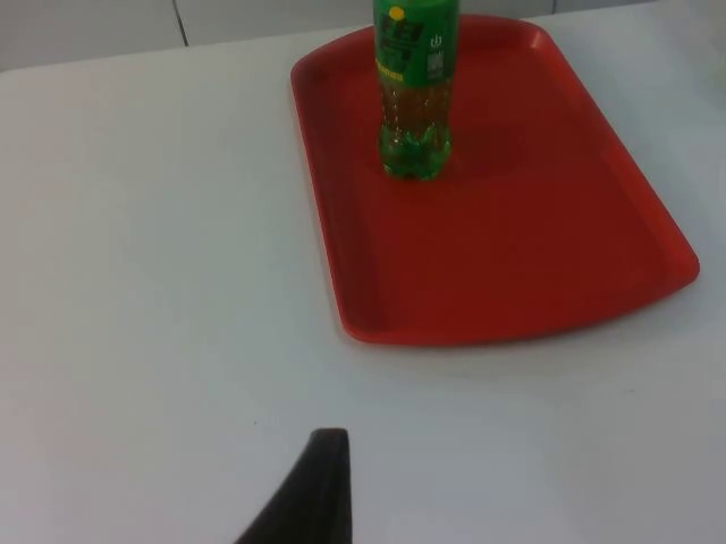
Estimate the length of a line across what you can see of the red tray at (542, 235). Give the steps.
True size ≈ 25.6 cm
Edges: (319, 210), (623, 146)
Size in pixels = √((623 - 319)² + (210 - 146)²) = 311 px
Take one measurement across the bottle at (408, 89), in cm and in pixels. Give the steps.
True size ≈ 5.2 cm
Edges: (380, 89), (450, 89)
Size in pixels = 450 - 380 = 70 px
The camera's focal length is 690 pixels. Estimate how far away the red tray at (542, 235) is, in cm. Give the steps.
Depth = focal length × true size / size in pixels = 690 × 25.6 / 311 = 56.8 cm
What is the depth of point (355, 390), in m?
0.453
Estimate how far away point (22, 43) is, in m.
0.693
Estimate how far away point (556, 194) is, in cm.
55.7
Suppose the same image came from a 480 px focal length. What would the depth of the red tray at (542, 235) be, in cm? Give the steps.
Depth = focal length × true size / size in pixels = 480 × 25.6 / 311 = 39.5 cm
